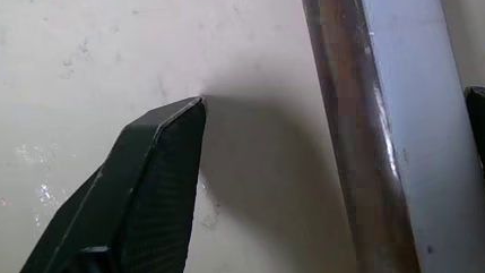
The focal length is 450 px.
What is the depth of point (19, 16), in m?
0.11
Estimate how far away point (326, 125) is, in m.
0.10
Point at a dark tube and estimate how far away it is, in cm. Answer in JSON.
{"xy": [388, 102], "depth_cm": 7.9}
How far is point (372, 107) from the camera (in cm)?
8.0
